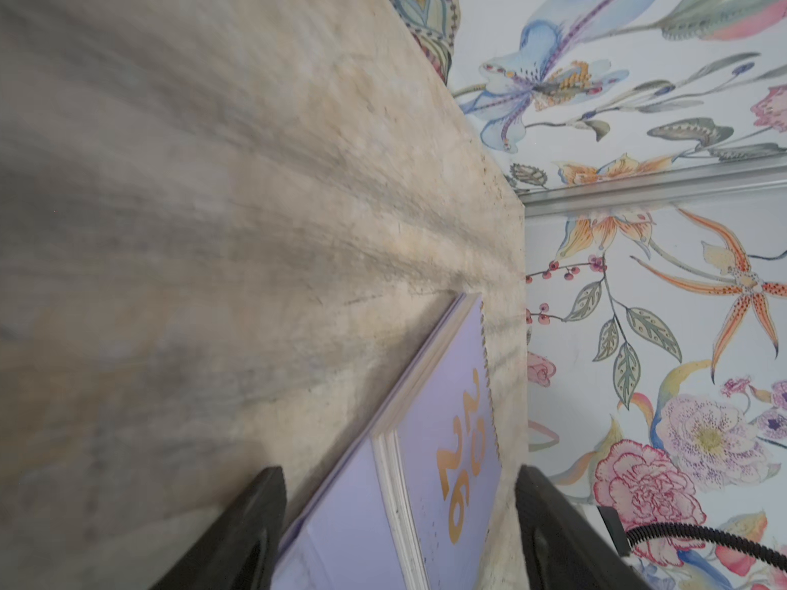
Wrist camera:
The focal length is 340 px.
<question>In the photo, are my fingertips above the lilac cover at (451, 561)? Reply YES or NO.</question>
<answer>YES.</answer>
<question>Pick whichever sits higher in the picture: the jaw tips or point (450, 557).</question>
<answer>The jaw tips.</answer>
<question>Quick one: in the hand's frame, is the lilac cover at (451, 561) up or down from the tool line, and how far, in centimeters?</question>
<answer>11.1 cm down.</answer>
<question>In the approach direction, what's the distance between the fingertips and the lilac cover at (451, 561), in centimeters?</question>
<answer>3.9 cm.</answer>
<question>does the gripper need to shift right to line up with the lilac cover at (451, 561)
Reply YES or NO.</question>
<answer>YES.</answer>
